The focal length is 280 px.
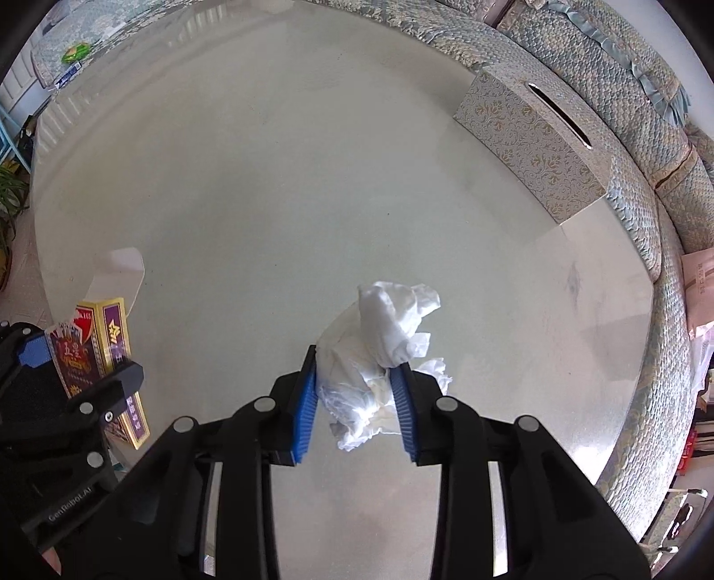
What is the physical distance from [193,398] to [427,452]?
18.5 centimetres

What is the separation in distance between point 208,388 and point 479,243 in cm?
26.3

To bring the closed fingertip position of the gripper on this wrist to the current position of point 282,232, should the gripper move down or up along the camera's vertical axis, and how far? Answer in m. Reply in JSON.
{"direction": "up", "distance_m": 0.080}

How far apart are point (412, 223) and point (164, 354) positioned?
0.236m

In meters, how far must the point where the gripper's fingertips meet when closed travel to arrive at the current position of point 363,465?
0.110

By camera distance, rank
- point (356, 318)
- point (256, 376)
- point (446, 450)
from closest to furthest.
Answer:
point (446, 450)
point (356, 318)
point (256, 376)

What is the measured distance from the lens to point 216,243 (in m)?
0.202

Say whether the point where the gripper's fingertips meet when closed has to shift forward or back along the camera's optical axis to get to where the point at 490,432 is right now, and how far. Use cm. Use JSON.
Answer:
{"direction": "back", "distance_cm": 6.3}

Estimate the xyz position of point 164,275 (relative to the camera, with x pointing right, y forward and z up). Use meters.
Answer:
(-0.162, 0.189, 0.010)

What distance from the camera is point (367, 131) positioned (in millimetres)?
252

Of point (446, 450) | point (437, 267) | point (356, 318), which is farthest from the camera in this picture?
point (437, 267)

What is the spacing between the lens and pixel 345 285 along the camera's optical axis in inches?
8.23

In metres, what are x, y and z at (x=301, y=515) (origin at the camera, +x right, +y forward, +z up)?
(-0.045, 0.159, -0.182)

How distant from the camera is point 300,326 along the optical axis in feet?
0.645

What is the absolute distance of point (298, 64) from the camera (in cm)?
27.4

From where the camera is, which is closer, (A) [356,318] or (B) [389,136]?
(A) [356,318]

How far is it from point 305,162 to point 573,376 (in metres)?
0.356

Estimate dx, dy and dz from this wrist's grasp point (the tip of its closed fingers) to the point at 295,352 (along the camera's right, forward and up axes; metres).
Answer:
(-0.046, 0.063, -0.010)

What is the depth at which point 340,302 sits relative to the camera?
0.674ft

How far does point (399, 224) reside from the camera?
0.229 meters

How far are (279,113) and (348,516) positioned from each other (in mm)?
390

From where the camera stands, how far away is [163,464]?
0.156ft

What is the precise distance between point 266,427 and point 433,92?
394 mm

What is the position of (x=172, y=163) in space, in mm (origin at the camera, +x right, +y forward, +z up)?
(-190, 215, 128)

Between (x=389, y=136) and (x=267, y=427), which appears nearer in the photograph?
(x=267, y=427)

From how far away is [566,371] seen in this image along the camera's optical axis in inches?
8.66

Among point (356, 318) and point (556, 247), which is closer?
point (356, 318)
